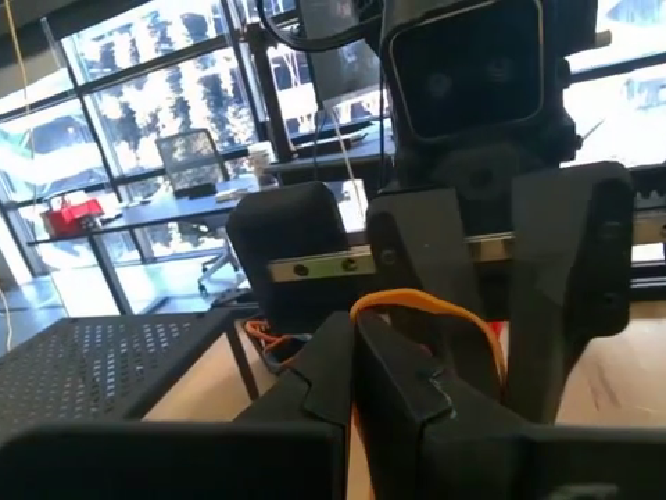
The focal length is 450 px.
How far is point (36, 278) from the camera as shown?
406.5cm

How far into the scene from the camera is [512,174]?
157 mm

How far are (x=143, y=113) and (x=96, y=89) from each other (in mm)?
431

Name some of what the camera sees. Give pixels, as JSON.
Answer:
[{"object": "orange band", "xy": [375, 299]}]

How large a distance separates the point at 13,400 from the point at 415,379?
38.3 cm

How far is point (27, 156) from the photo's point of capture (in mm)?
3788

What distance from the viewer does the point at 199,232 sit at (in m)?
3.514

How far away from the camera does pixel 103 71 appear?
11.273 ft

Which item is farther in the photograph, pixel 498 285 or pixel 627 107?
pixel 627 107

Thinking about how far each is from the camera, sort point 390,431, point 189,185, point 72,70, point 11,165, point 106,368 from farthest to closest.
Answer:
point 11,165
point 72,70
point 189,185
point 106,368
point 390,431

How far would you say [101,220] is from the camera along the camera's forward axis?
8.311ft

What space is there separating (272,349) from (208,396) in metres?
0.103

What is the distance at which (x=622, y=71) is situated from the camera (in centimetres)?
289.9

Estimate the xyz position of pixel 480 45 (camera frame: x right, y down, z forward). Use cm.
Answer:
(4.6, -6.4, 14.3)

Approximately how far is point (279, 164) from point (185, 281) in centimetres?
226.6

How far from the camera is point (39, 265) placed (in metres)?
4.013

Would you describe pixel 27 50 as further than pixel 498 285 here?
Yes

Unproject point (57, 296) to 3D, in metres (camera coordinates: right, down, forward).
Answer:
(-2.292, 0.386, 3.583)
